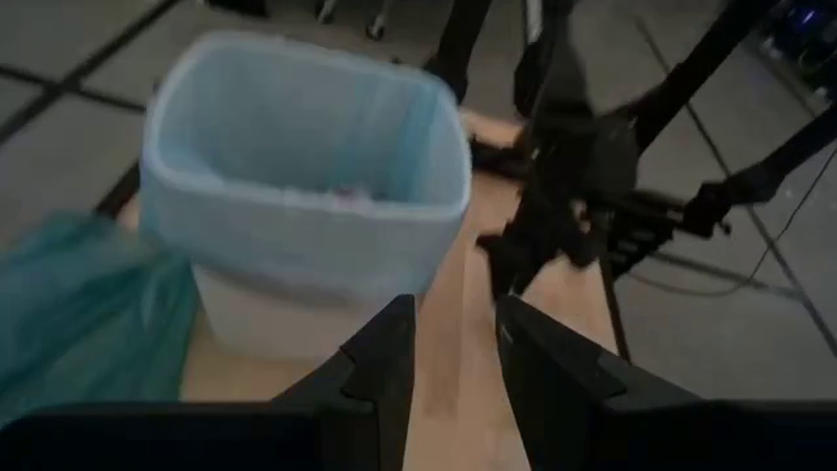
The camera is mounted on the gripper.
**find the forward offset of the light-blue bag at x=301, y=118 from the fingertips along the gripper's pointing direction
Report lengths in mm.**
Roughly 320 mm ahead of the tips.

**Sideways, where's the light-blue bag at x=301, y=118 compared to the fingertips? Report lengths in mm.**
That's 125 mm left.

